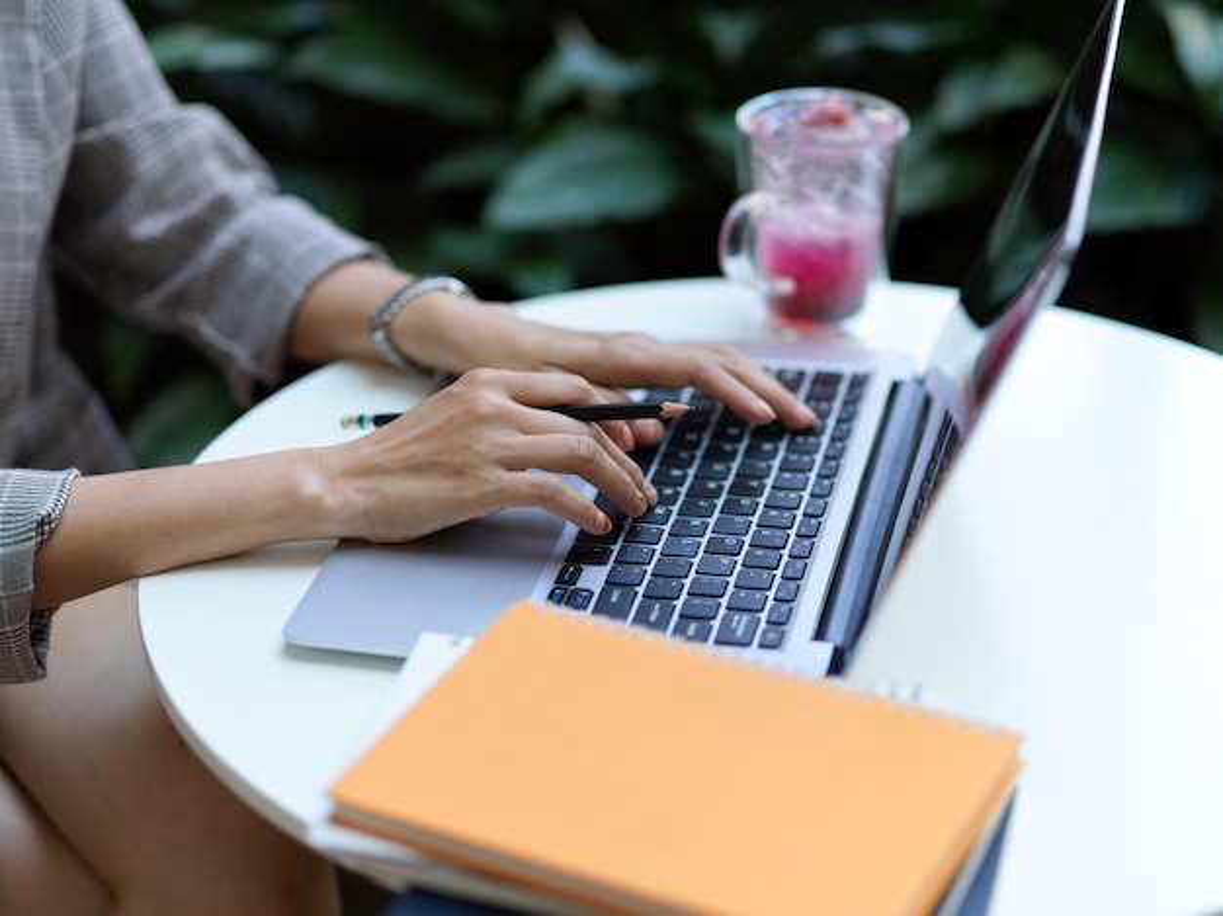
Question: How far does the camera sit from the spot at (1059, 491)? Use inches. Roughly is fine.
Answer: It's roughly 44 inches from the lens.

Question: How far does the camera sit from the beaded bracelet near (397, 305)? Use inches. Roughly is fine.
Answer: It's roughly 50 inches from the lens.

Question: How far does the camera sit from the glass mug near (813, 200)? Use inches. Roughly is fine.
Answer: It's roughly 51 inches from the lens.

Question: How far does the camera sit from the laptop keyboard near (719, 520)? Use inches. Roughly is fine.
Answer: It's roughly 43 inches from the lens.

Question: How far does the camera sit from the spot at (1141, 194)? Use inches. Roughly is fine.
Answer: It's roughly 68 inches from the lens.

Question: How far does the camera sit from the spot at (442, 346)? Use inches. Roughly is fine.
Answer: It's roughly 49 inches from the lens.

